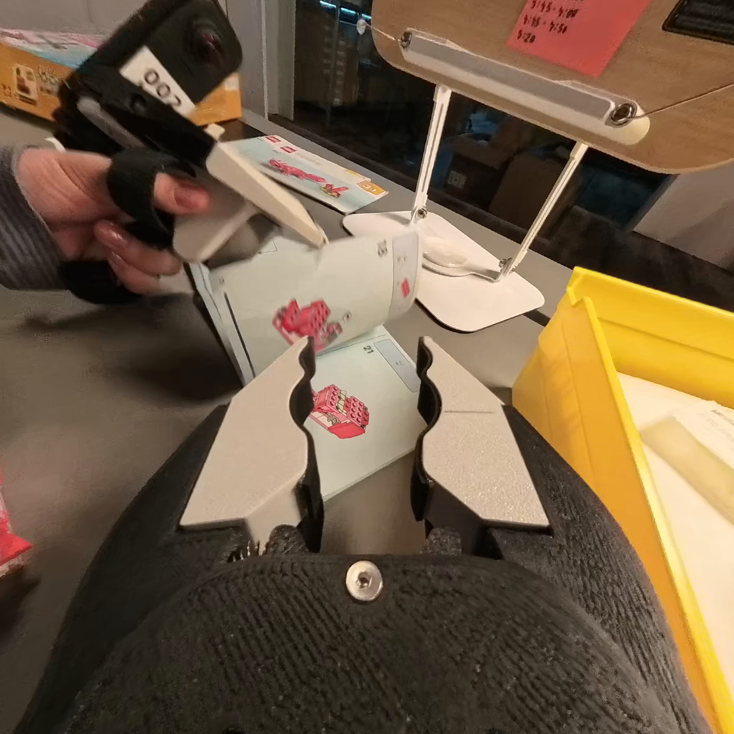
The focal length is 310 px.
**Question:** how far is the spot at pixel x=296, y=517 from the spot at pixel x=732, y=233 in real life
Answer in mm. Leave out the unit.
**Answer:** 4212

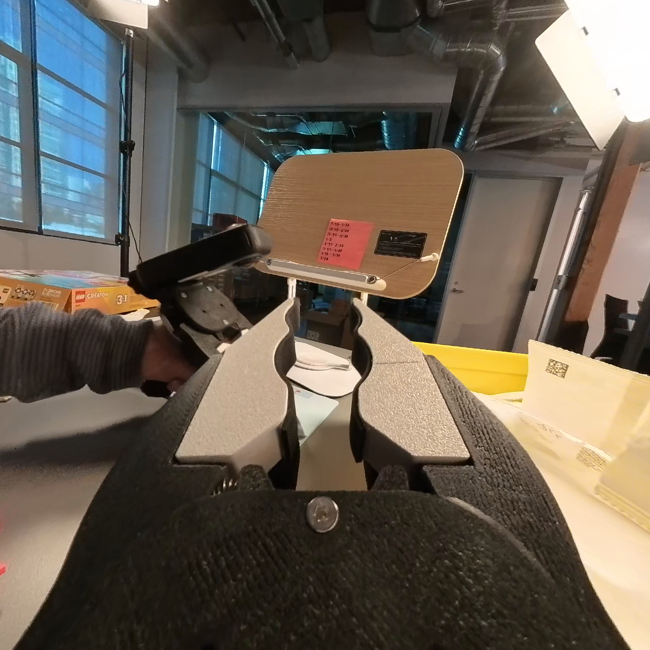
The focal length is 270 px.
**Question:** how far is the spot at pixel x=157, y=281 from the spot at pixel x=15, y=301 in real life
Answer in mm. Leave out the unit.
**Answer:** 438

